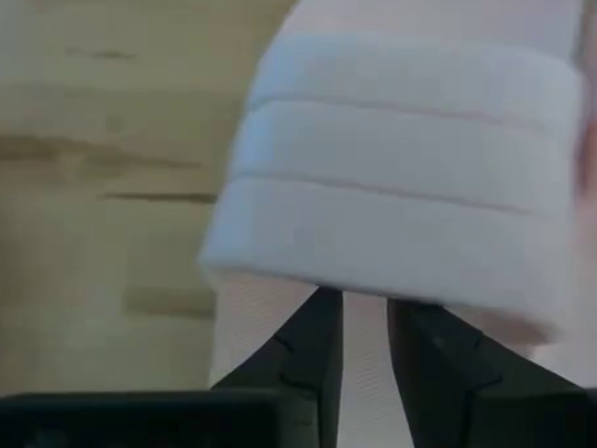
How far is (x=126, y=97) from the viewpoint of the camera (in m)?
0.175

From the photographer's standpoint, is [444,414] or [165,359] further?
[165,359]

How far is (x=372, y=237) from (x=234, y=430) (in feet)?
0.217

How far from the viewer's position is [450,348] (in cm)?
6.8

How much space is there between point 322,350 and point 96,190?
0.452 feet

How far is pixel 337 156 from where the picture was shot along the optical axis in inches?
4.04

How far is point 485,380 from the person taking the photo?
0.057 metres

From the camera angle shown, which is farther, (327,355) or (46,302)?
(46,302)

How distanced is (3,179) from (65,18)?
7.0 cm

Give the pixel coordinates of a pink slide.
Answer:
(408,190)

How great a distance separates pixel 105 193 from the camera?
0.174 m

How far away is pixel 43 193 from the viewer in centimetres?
17.8

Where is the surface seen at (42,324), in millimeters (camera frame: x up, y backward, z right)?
(-40, -175, -100)

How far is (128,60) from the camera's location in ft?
0.575

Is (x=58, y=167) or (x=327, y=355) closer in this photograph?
(x=327, y=355)

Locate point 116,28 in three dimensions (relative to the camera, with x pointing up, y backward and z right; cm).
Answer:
(7.8, -17.7, -7.2)

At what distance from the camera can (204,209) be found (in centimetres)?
16.8

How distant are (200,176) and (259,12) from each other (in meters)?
0.068
